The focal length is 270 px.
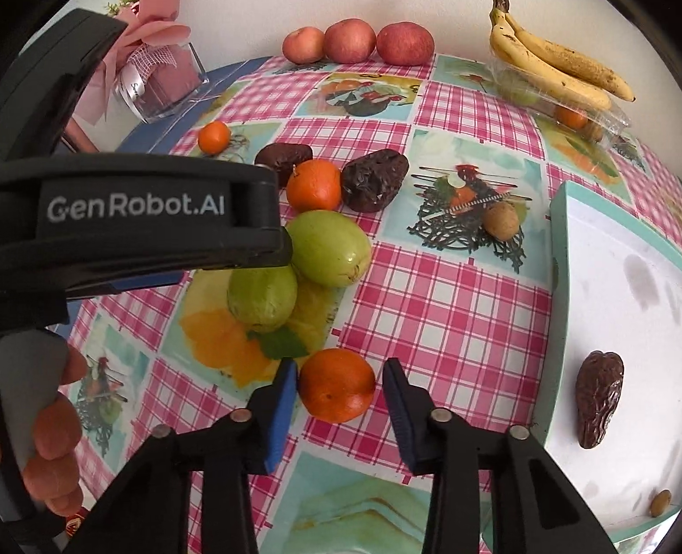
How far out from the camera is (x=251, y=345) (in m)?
0.15

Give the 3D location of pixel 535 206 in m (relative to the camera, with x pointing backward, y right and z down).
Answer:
(-0.159, 0.146, -0.056)

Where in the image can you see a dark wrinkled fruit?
[599,398]

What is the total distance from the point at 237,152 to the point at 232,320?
0.17m

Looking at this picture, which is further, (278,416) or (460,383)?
(460,383)

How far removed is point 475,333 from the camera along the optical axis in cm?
13.3

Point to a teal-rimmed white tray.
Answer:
[558, 302]

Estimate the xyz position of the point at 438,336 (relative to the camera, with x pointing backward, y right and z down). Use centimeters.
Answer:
(-13.7, 5.3, 3.2)

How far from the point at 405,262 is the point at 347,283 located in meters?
0.04

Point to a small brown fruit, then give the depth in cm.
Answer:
(501,221), 13.6 cm

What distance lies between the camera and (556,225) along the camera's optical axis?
13.4 cm

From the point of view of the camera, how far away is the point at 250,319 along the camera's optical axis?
0.13 meters

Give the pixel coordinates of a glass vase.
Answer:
(164, 83)

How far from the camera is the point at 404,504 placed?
0.10 meters

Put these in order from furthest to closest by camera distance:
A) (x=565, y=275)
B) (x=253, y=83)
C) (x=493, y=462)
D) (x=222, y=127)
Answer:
1. (x=253, y=83)
2. (x=222, y=127)
3. (x=565, y=275)
4. (x=493, y=462)

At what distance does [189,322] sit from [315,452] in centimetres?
12.0

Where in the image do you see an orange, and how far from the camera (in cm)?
(337, 385), 10.3 cm

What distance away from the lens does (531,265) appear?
142 mm

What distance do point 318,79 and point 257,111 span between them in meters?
0.09

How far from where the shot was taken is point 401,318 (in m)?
0.14

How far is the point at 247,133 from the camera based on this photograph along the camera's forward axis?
0.25m

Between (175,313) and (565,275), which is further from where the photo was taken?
(175,313)
